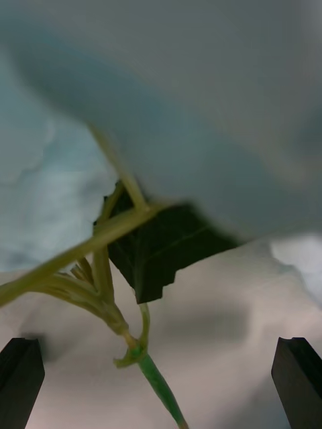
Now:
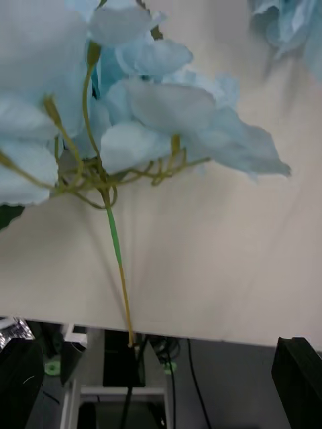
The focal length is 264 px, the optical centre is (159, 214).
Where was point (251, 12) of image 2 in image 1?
out of view
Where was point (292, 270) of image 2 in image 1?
out of view
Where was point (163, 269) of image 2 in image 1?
out of view
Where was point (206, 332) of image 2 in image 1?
out of view
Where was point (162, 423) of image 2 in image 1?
out of view
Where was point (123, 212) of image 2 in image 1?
out of view
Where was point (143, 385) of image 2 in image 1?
out of view
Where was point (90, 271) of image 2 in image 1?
out of view
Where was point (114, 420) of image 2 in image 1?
out of view
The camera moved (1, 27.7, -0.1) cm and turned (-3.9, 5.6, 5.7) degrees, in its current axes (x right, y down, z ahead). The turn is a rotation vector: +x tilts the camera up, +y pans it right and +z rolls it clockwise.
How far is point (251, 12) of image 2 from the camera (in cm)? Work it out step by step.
In image 1: out of view, so can't triangulate
Estimated depth ≈ 17.3 cm
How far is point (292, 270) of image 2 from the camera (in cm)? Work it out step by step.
In image 1: out of view, so can't triangulate
Estimated depth ≈ 26.3 cm
